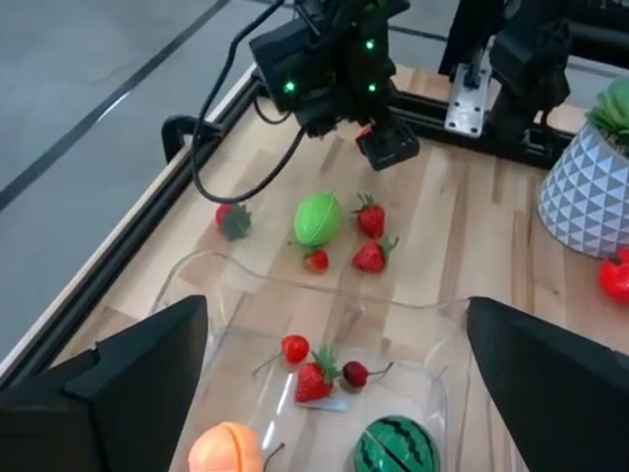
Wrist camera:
Q: A graduated filter darkens the photo progressively toward its bottom edge. Which of the strawberry seen at (371, 256) or the dark green striped melon gets darkened more?
A: the dark green striped melon
Q: Leaving out the nearer of the strawberry seen at (371, 256) and the dark green striped melon to the camera, is the dark green striped melon the one left?
A: no
Q: Is nudging the dark green striped melon to the left in the camera frame the way to close the gap between it and the gripper?
A: yes
Q: Consider two claims. First: the strawberry seen at (371, 256) is farther from the lens than the dark green striped melon. Second: the dark green striped melon is farther from the lens than the strawberry seen at (371, 256). Which one is wrong, the second claim or the first claim?
A: the second claim
